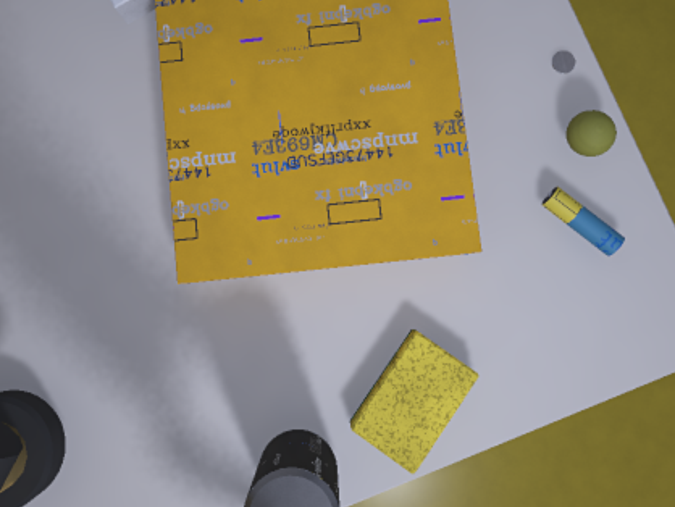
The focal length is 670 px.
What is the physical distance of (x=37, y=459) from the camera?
55.0cm

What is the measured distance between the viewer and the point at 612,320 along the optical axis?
1.956ft

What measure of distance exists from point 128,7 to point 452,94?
29.1 centimetres

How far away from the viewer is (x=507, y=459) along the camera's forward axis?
1.500 m

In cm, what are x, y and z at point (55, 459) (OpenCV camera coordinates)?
(-23.2, 16.7, 56.1)

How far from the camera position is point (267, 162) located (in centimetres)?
54.3

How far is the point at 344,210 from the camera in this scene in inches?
21.38

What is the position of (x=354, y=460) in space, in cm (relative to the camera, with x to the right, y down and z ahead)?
(1.4, 17.3, 58.9)

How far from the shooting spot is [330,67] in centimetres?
54.6

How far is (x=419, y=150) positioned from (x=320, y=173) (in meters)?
0.082

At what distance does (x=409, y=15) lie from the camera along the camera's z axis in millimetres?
548

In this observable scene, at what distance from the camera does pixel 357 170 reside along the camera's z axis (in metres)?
0.544
